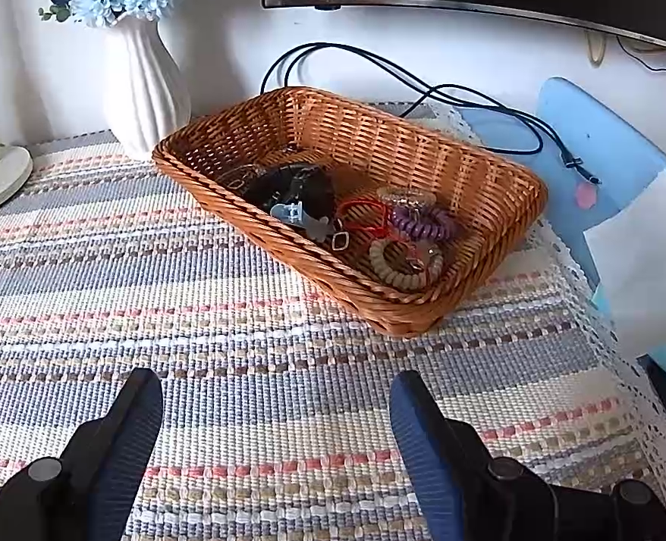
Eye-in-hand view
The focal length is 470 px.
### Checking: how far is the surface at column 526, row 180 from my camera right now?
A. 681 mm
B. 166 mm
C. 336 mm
C.

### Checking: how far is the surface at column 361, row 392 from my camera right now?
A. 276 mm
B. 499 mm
A.

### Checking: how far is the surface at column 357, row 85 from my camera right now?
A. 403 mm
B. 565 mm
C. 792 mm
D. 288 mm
B.

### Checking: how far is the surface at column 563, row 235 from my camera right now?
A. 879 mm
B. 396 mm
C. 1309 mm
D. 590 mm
B.

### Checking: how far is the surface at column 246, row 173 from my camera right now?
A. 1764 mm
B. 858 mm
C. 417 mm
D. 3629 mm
C.

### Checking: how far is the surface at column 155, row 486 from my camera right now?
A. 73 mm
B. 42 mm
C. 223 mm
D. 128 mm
C.

